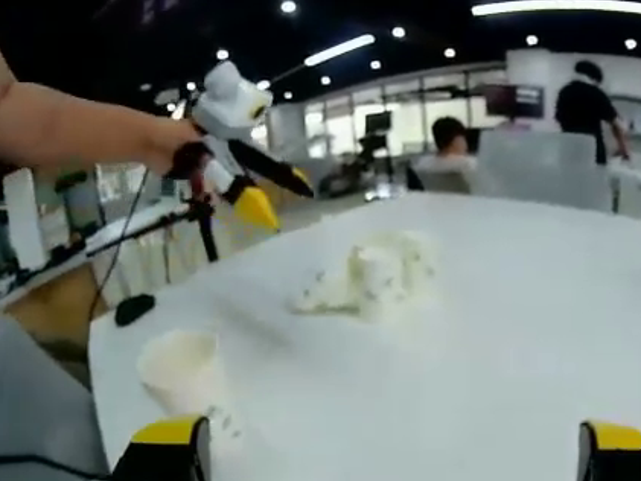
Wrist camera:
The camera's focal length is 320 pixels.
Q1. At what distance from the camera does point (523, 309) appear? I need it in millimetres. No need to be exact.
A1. 342mm.

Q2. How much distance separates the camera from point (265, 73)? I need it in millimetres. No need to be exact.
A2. 5236mm.

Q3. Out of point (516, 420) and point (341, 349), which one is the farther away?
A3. Point (341, 349).

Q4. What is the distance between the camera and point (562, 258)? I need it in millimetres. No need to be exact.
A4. 463mm.

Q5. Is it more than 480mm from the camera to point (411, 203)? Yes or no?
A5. Yes.

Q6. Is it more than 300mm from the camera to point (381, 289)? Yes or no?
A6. Yes.

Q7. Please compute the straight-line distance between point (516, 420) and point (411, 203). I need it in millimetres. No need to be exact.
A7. 923mm.

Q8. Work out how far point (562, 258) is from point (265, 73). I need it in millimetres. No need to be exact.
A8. 5851mm.

